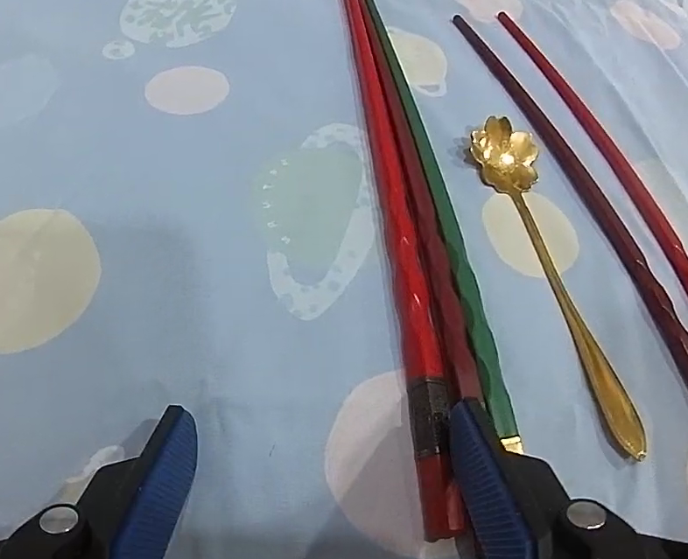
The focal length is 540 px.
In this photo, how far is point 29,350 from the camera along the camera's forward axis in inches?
4.83

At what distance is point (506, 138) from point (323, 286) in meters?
0.084

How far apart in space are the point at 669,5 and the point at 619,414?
0.325 metres

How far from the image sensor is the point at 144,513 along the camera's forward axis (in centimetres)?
8.2

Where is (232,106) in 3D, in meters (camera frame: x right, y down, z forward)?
(-0.038, -0.060, 0.177)

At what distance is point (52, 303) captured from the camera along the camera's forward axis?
0.428 ft

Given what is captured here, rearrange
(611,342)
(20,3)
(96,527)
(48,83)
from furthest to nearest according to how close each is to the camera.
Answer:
(20,3) > (48,83) > (611,342) > (96,527)

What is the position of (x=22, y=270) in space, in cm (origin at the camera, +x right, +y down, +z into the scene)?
(-9.1, -0.2, 13.3)

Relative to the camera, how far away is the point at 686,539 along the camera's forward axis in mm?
119

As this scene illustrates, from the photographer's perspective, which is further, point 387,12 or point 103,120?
point 387,12

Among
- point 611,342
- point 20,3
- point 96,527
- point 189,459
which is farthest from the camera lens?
point 20,3

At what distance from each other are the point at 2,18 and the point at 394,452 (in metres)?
0.246

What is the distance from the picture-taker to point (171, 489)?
0.098m

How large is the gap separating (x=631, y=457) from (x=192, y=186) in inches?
5.98

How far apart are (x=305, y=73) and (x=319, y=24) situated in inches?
1.41

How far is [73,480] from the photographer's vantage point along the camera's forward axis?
0.109 meters

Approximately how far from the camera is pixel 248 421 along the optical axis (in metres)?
0.124

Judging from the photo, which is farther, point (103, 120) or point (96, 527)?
point (103, 120)

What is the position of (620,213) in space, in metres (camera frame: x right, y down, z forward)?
(0.101, -0.023, 0.177)

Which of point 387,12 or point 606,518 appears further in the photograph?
point 387,12

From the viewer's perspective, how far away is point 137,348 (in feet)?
0.421

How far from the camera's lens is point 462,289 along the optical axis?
14.8 centimetres

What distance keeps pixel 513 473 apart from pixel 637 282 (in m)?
0.105
